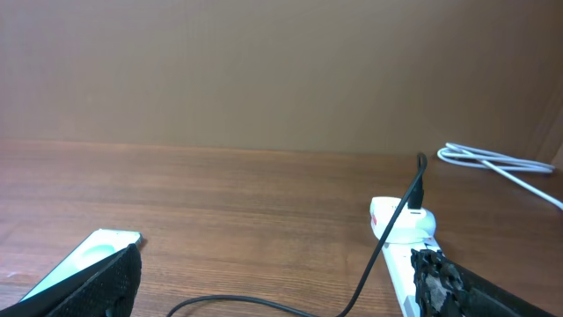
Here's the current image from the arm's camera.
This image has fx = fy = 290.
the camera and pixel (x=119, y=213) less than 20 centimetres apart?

no

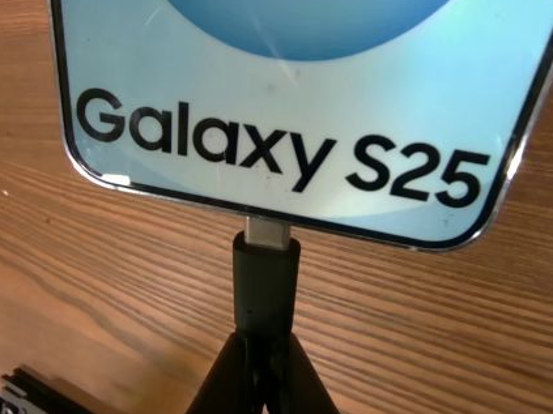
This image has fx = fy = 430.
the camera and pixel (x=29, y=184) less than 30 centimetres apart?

no

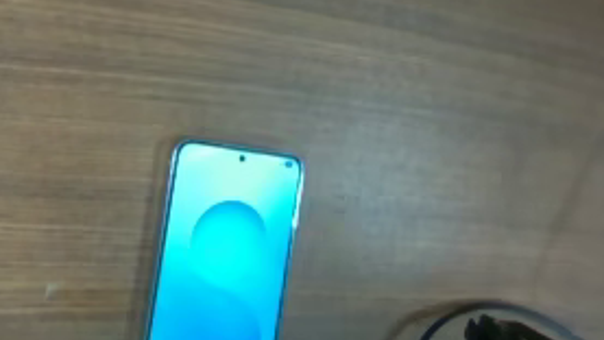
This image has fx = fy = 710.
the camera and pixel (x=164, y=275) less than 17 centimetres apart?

no

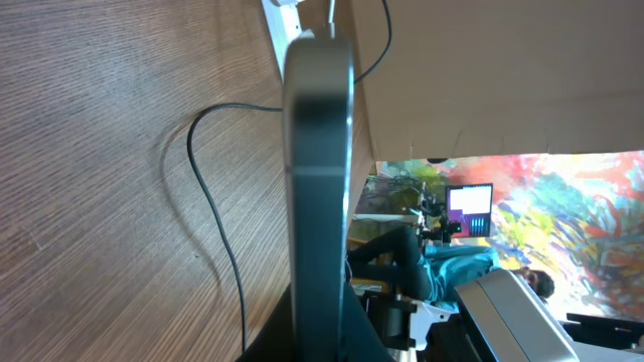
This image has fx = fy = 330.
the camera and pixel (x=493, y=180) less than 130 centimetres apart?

no

